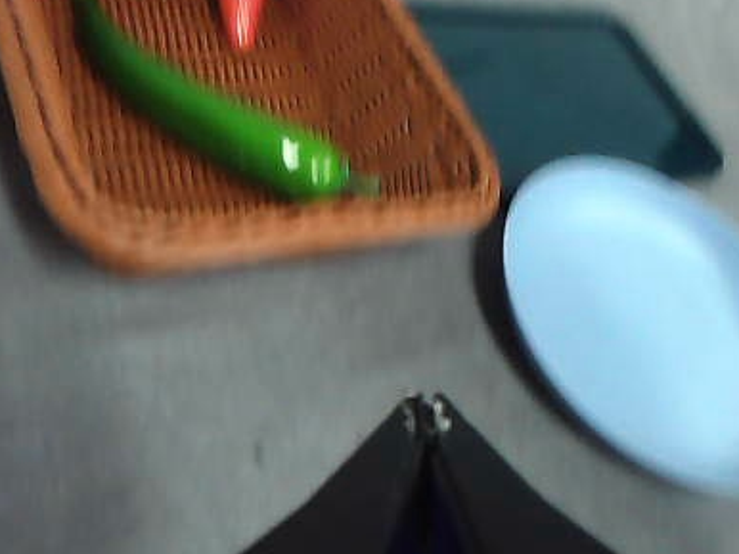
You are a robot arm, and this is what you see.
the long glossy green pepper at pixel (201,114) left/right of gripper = Left
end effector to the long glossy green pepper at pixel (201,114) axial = 25.6 cm
